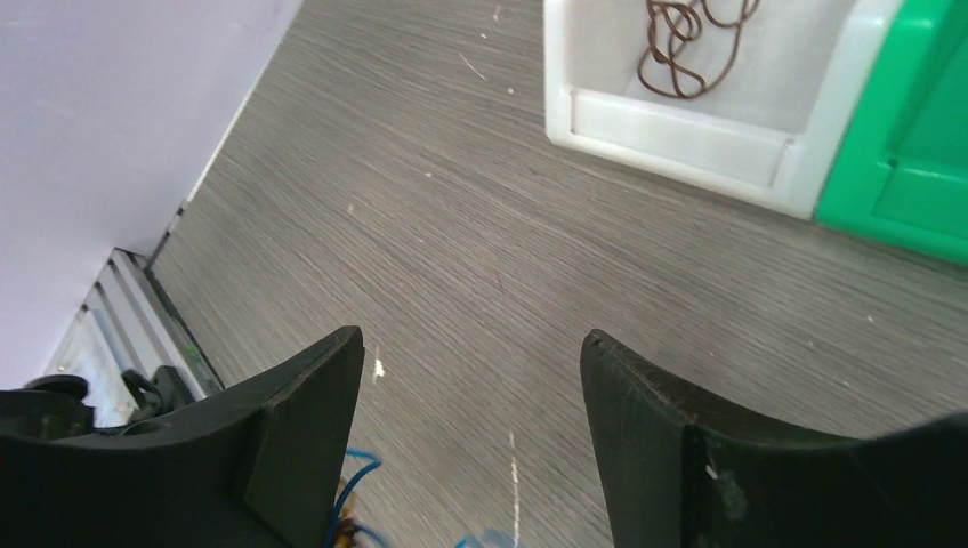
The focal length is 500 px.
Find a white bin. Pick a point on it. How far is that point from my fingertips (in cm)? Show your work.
Where the fingertips would meet: at (467, 340), depth ≈ 14.9 cm
White bin: at (744, 142), depth ≈ 18.1 cm
Forward = object depth - fingertip depth = 18.1 - 14.9 = 3.2 cm
Right of the fingertips ≈ 10.2 cm
Down from the fingertips ≈ -6.9 cm
Total distance = sqrt(forward^2 + right^2 + down^2) = sqrt(3.2^2 + 10.2^2 + (-6.9)^2) = 12.7 cm
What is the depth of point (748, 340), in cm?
20.1
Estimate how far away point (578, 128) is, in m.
0.229
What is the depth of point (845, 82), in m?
0.148
